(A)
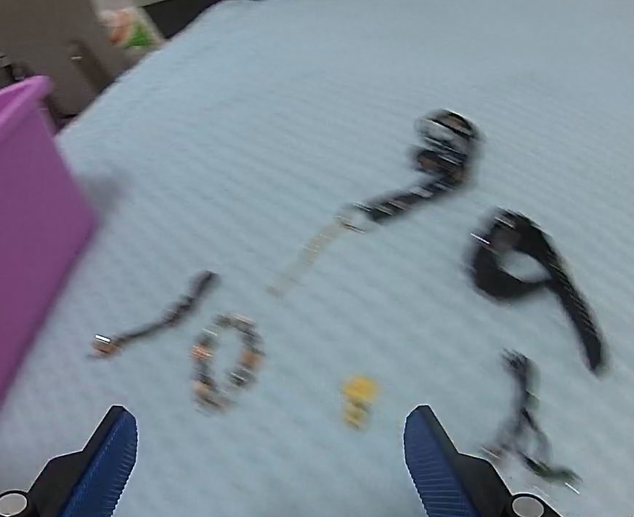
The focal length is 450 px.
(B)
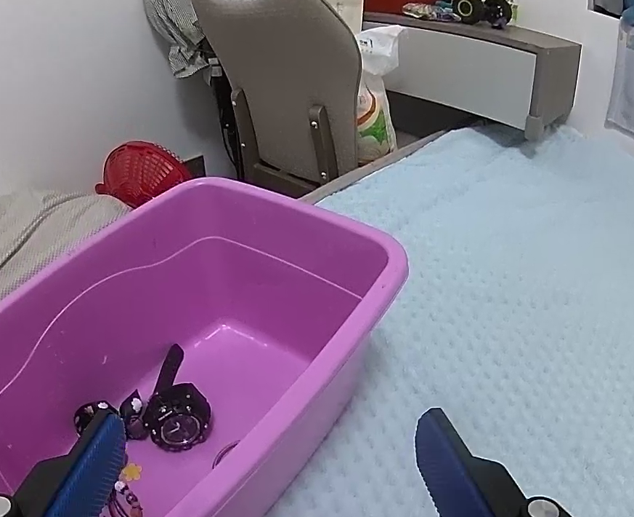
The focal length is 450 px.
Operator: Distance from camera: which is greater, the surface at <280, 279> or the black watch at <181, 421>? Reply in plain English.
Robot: My answer is the surface at <280, 279>.
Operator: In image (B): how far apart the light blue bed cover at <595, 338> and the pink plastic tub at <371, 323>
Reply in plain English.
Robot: Straight line: 40.7 cm.
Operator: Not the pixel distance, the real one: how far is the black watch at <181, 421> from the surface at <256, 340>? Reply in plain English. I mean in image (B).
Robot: About 15.1 cm, straight-line.
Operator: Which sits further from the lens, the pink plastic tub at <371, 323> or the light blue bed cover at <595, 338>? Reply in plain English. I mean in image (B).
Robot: The light blue bed cover is further away.
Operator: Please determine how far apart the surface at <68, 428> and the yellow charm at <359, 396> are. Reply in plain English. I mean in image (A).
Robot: ~22.6 cm
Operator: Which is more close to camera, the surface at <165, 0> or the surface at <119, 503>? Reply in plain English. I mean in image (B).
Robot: The surface at <119, 503>, by the look of it.
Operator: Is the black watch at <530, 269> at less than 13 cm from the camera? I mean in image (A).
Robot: No.
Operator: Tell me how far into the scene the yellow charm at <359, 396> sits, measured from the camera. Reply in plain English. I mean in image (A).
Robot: Roughly 27.4 cm.
